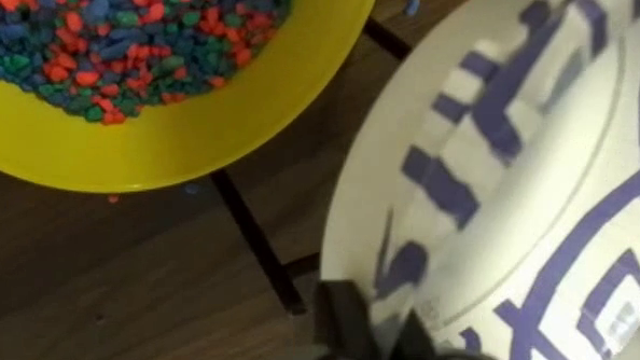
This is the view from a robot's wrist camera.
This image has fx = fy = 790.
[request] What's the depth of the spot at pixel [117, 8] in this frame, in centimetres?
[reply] ~27.8 centimetres
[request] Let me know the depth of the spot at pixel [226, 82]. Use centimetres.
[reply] ~31.6 centimetres
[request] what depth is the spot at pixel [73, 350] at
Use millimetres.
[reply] ~405 millimetres
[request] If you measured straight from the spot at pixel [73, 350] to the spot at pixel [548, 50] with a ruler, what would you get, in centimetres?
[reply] ~33.4 centimetres
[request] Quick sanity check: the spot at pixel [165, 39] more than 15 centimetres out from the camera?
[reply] Yes
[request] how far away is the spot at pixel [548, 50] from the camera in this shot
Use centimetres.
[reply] ~13.9 centimetres
